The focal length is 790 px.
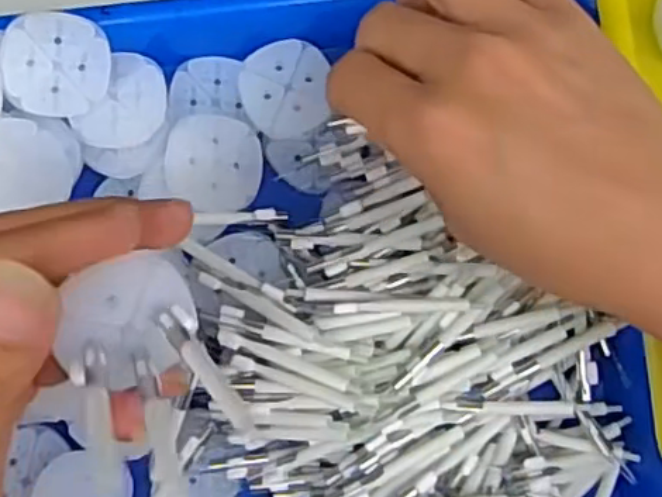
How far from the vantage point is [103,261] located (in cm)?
20.1

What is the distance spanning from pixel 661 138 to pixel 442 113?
6.5cm

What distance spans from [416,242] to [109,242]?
12.8cm

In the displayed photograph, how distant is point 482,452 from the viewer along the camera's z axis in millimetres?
296

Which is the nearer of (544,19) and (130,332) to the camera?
(130,332)

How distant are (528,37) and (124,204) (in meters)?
0.124

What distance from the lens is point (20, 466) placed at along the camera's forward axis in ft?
0.973

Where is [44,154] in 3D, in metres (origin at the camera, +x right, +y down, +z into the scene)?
(-0.100, -0.033, 0.281)

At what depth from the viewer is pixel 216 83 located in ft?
1.008

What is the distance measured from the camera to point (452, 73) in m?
0.225

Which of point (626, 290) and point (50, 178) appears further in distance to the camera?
point (50, 178)

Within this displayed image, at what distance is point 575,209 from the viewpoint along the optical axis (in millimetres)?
216

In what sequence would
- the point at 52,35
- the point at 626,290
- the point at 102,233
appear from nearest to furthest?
the point at 102,233, the point at 626,290, the point at 52,35

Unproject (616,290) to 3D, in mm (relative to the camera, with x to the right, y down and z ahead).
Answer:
(80, 12, 222)

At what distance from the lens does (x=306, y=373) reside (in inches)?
10.96

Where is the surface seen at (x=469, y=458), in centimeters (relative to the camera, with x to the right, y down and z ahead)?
(5.0, 7.6, 29.0)

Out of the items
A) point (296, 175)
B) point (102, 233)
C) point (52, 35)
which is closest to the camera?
point (102, 233)

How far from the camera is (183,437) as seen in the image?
0.960 ft

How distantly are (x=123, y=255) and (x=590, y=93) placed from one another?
13.7 cm

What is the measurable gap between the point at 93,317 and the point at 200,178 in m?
0.099

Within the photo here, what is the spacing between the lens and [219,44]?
310mm

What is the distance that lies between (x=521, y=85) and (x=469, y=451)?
0.455ft

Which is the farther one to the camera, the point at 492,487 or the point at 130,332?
the point at 492,487
